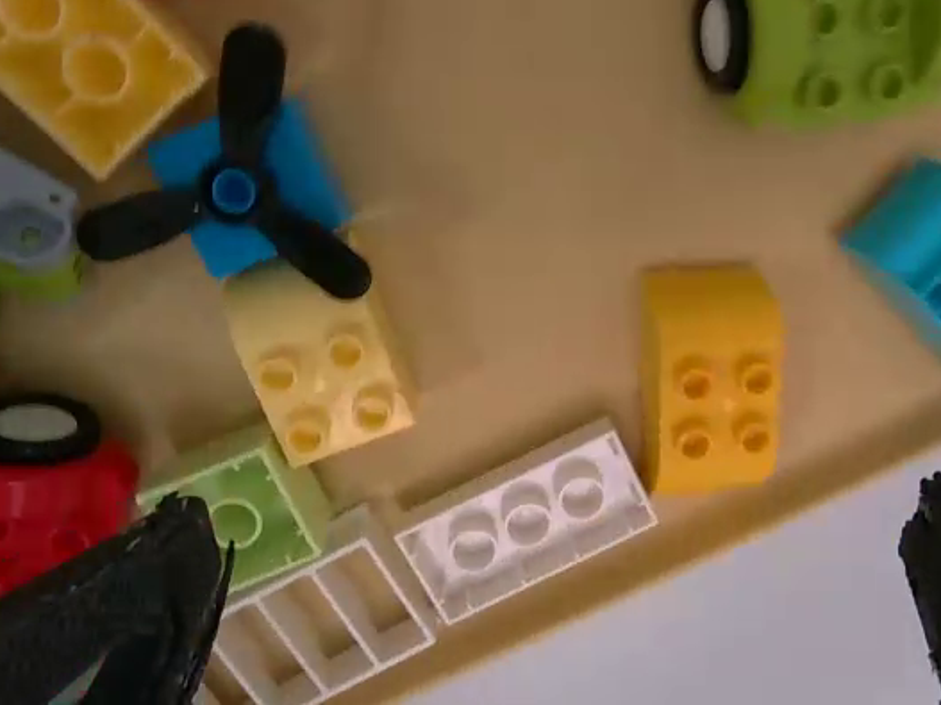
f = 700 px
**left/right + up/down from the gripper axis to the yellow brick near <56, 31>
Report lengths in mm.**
103 left, then 57 up

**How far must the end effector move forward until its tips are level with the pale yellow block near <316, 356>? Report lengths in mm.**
71

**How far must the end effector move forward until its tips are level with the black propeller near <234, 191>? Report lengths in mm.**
75

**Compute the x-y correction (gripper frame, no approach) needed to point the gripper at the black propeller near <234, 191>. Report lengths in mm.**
69 left, then 24 up

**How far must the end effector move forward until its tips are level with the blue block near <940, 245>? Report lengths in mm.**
95

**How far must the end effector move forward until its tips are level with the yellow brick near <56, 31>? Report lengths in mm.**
82

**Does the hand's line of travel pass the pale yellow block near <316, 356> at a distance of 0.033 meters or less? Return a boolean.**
false

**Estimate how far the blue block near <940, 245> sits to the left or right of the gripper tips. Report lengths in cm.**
10.0 right

